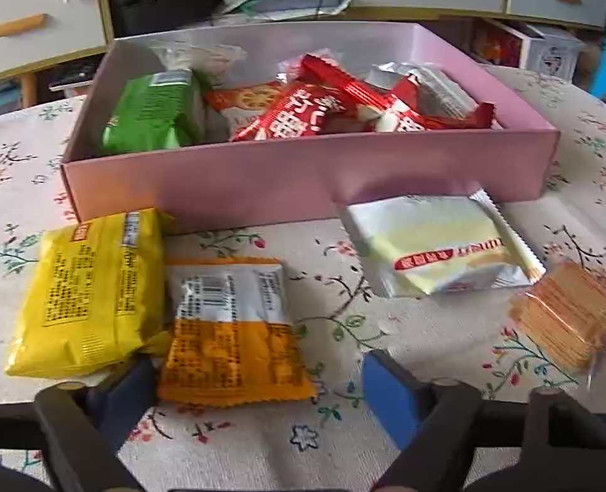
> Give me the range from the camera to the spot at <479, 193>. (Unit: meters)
0.236m
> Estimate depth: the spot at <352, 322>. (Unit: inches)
7.1in
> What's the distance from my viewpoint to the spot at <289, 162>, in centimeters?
20.2cm
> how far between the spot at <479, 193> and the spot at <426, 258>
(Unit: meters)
0.067m
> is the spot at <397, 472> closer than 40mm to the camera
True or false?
false
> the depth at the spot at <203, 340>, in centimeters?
15.2cm
